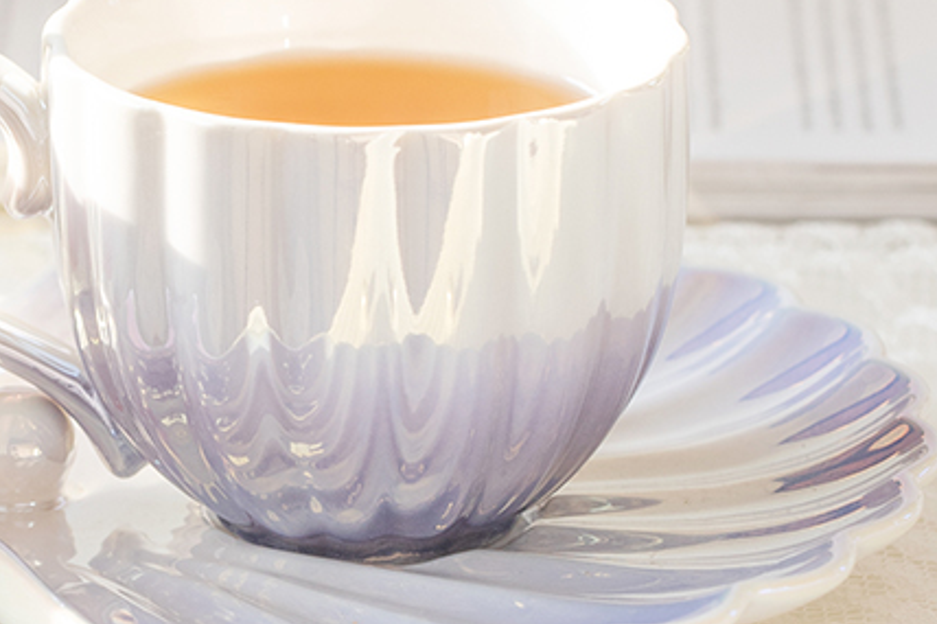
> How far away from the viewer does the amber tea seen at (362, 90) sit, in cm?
41.3 cm.
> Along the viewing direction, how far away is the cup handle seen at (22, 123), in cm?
39.7 cm.
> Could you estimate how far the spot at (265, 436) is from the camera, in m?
0.371 m.
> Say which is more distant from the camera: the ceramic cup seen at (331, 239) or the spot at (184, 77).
The spot at (184, 77).
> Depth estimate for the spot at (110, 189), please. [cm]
37.1 cm.
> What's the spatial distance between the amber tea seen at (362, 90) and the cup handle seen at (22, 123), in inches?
2.0 in.
